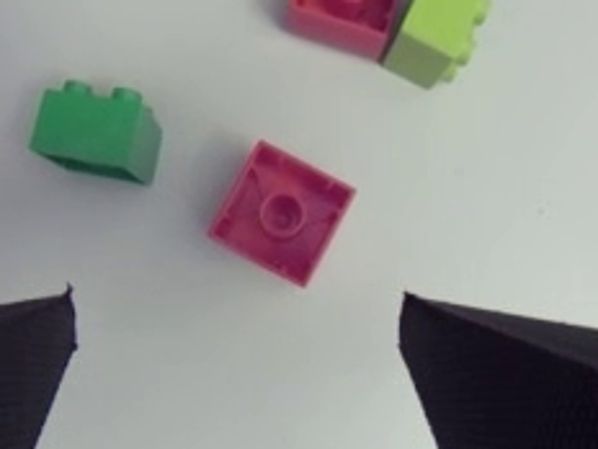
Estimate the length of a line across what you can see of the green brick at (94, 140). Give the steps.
Actual size ≈ 2.4 cm
Opposite edges: (89, 171), (105, 90)
Size in the image = √((105 - 89)² + (171 - 90)²) = 83 px
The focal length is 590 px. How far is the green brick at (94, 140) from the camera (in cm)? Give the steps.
Distance = focal length · actual size / size in the image = 590 · 2.4 / 83 = 17.1 cm
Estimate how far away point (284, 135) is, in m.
0.192
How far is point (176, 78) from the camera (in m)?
0.198
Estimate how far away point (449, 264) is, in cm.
18.1
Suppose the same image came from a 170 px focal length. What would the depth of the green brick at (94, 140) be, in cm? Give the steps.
Distance = focal length · actual size / size in the image = 170 · 2.4 / 83 = 4.9 cm
